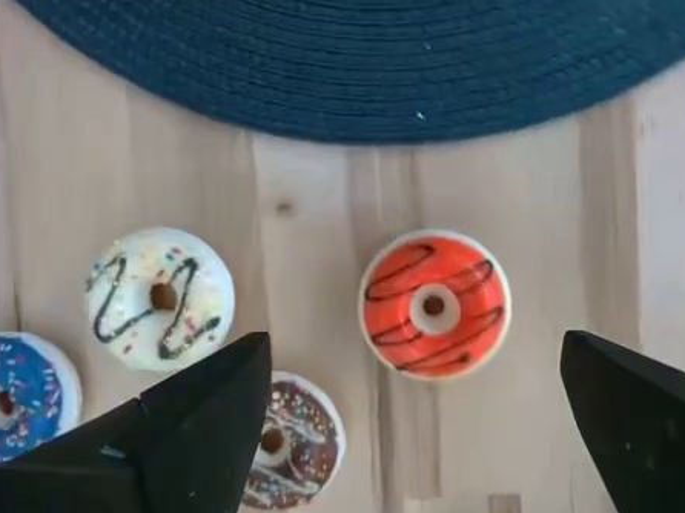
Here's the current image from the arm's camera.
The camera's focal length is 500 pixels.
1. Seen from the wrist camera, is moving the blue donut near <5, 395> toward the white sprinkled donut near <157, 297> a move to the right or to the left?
Right
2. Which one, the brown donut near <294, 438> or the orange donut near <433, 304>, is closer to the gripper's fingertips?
The orange donut
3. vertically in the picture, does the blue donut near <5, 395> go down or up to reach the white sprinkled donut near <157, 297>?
Up
